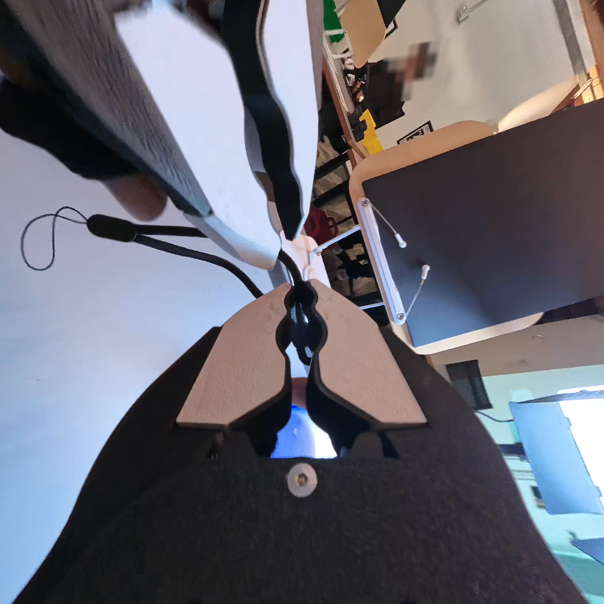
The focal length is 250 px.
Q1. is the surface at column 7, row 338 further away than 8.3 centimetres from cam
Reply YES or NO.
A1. YES.

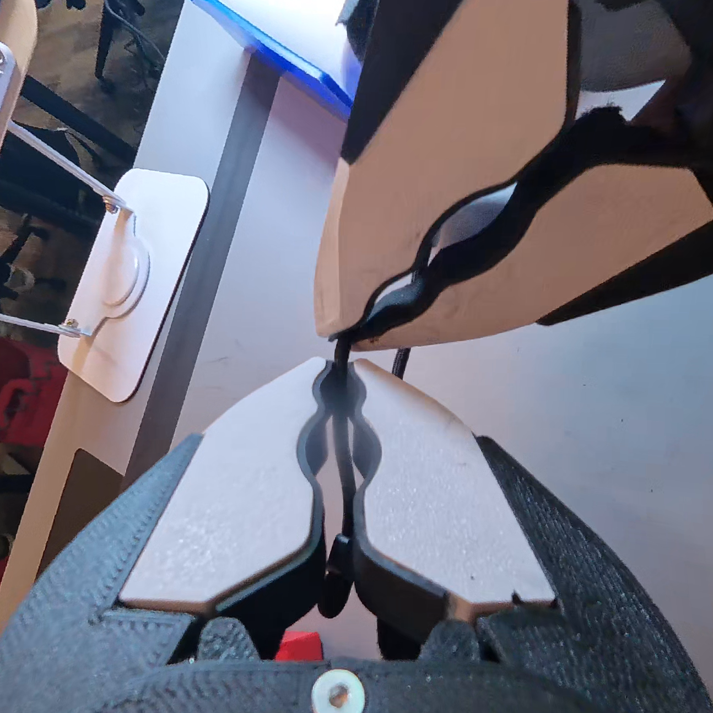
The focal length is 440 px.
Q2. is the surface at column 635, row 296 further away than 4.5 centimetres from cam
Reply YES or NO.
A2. YES.

